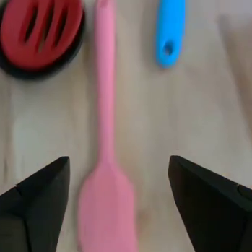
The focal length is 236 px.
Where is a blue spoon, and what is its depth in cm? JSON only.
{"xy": [168, 32], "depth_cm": 18.1}
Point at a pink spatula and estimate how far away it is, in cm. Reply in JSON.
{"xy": [105, 151], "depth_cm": 16.8}
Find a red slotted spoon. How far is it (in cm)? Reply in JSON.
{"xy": [38, 29], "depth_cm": 18.3}
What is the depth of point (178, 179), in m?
0.10
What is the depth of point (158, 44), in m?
0.18
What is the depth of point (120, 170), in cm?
16.6
